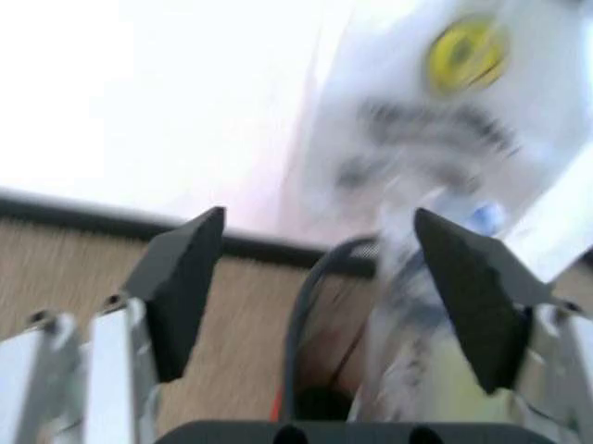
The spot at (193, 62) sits 34.3 cm from the camera.
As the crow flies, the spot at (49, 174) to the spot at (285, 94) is 34.7 cm.
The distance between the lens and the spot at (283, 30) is 33.1 cm.
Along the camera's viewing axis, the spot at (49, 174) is 42.2 cm out.
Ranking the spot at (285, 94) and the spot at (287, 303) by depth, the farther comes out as the spot at (287, 303).
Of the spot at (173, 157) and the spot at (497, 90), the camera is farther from the spot at (173, 157).
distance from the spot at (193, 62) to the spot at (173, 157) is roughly 11.3 cm
